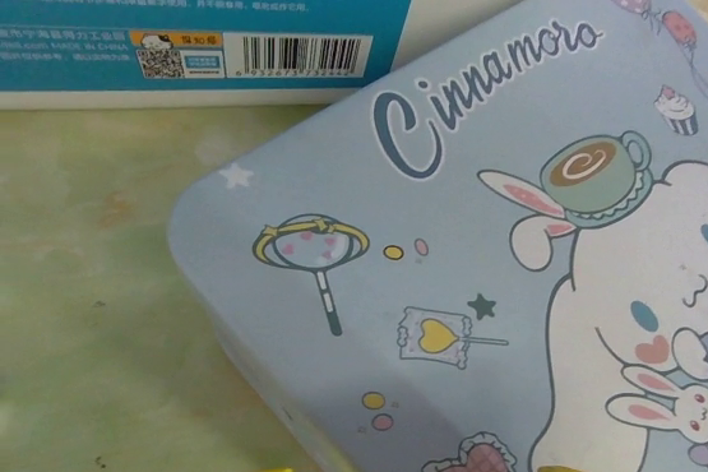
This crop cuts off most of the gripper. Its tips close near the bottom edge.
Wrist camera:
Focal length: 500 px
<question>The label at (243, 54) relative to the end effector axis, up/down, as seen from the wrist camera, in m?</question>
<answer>0.065 up</answer>
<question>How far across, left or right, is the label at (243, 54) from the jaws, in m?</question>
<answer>0.057 left</answer>
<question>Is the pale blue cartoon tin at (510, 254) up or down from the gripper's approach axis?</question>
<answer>up</answer>
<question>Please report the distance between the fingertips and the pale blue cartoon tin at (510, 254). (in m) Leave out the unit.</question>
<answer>0.050</answer>
